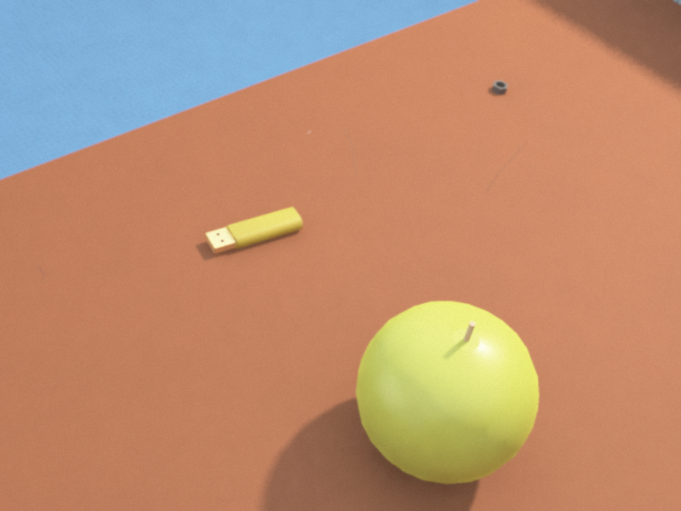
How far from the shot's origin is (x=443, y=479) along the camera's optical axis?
339 millimetres

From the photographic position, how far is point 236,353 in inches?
15.77

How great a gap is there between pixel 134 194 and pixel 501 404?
0.798ft

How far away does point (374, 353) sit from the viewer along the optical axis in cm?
34.5

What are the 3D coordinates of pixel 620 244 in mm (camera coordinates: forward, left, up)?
(492, -164, 6)

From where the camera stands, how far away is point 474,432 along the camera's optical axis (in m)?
0.322

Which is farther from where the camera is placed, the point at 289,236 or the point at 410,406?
the point at 289,236

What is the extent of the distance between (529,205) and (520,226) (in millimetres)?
21

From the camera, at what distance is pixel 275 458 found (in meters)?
0.365

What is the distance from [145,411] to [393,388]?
0.382 ft

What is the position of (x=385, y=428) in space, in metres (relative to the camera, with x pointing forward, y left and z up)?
(0.334, -0.018, -0.069)

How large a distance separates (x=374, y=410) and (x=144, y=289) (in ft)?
0.477

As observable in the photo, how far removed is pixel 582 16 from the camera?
676 millimetres

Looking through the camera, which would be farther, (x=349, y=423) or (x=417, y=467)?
(x=349, y=423)

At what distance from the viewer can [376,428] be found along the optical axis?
339mm

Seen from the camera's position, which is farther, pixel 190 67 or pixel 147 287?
pixel 190 67

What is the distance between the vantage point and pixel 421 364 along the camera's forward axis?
0.328 m
